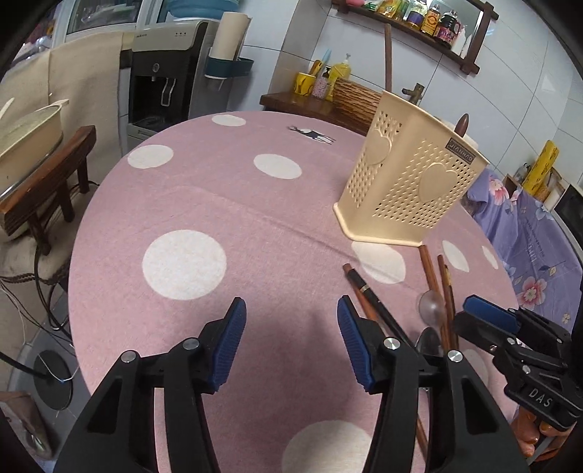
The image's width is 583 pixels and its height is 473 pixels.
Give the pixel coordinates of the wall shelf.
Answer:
(423, 37)

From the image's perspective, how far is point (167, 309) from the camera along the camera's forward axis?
0.134m

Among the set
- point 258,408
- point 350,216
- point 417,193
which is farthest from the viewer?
point 350,216

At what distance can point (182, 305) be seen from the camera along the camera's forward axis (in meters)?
0.140

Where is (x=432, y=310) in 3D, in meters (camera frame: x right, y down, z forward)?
(0.143, 0.067, 0.187)

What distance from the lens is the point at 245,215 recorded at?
21.8 cm

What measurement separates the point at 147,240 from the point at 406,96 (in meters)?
1.198

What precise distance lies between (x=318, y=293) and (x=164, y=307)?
0.121 meters

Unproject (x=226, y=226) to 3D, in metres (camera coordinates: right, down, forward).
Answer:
(-0.061, -0.016, 0.200)

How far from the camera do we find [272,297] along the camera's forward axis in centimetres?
16.7

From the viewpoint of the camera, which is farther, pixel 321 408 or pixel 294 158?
pixel 294 158

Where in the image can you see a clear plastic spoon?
(431,304)

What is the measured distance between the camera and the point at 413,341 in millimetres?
170

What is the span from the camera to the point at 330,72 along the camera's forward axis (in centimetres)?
81.5

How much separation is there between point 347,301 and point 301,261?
9.2 centimetres

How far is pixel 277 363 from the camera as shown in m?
0.133

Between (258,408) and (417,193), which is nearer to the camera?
(258,408)

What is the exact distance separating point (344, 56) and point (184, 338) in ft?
3.987

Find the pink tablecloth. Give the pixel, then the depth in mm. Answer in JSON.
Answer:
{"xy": [203, 204], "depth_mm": 211}

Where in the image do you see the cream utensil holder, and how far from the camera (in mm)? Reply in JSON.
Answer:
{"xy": [407, 182], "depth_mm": 186}

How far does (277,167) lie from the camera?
0.301 meters

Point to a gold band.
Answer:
(364,287)
